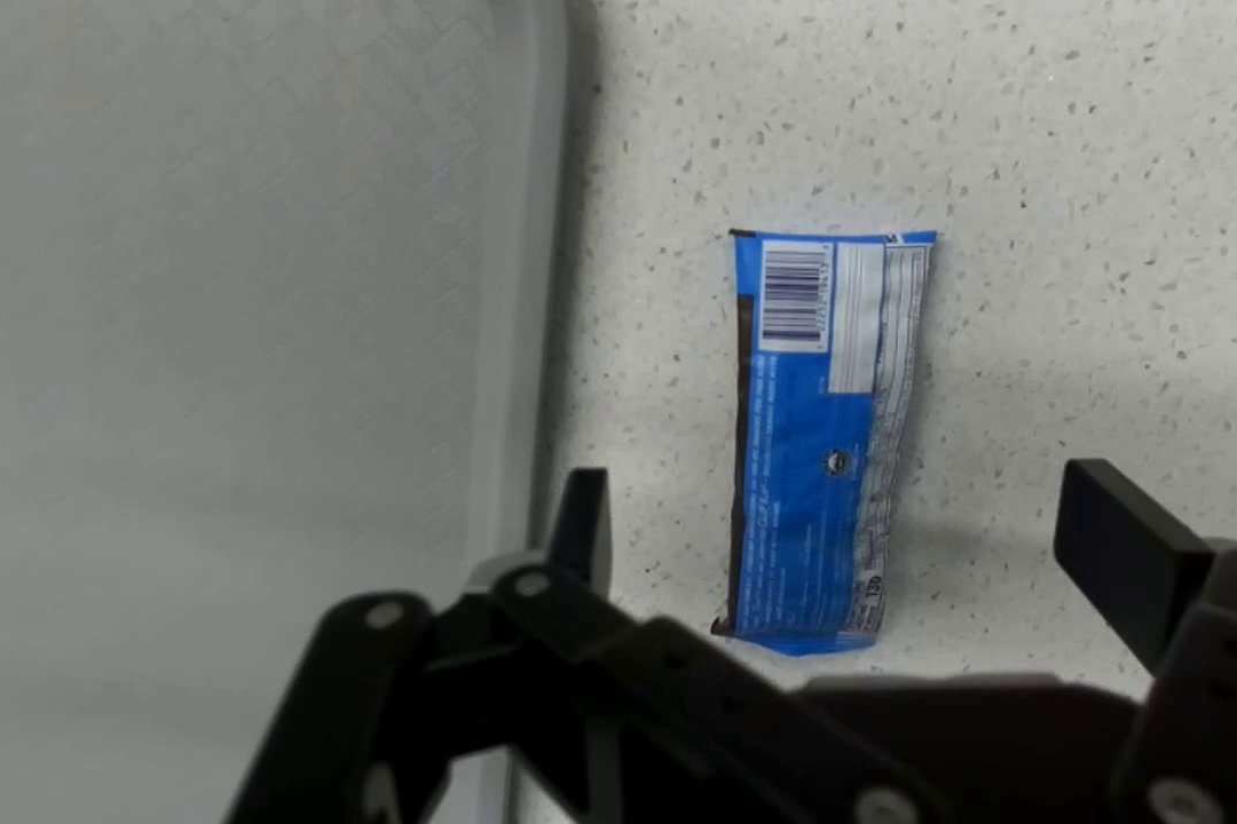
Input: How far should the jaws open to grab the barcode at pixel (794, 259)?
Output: That'd be about 0.018 meters.
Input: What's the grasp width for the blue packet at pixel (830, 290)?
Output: That'd be about 0.048 meters.
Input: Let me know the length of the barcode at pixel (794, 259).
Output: About 0.029 meters, I think.
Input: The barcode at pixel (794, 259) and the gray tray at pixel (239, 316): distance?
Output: That's roughly 0.156 meters.
